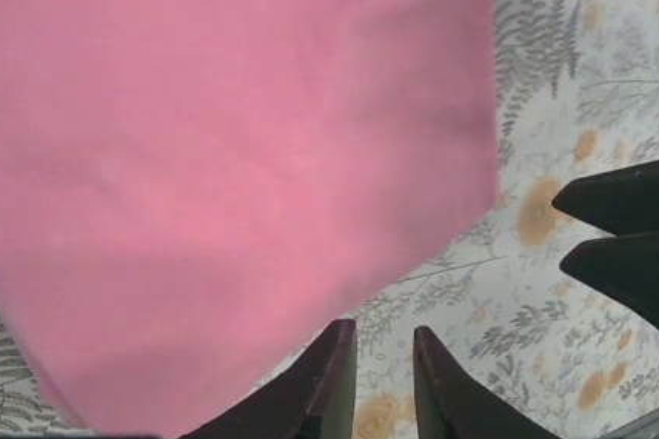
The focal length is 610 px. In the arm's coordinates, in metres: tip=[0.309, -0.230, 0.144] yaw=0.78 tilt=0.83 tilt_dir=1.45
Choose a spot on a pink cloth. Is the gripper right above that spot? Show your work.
Pink cloth: pixel (200, 107)
Spot straight below the gripper: (208, 232)
Gap right in the picture ~ 0.004 m
Gap up in the picture ~ 0.044 m
Picture right, in the arm's axes = (cos(yaw), sin(yaw)) = (cos(0.78), sin(0.78)) = (0.711, 0.703)
Picture up, in the arm's axes = (-sin(yaw), cos(yaw)) = (-0.703, 0.711)
Move = gap right * picture right + gap up * picture up = 0.004 * (0.711, 0.703) + 0.044 * (-0.703, 0.711) = (-0.028, 0.034) m
Goal = tip + move = (0.309, -0.230) + (-0.028, 0.034) = (0.281, -0.196) m
Length of the move = sqrt((-0.028)**2 + 0.034**2) = 0.044 m
Lined up (within 0.02 m)? 0.044 >= 0.02, so no
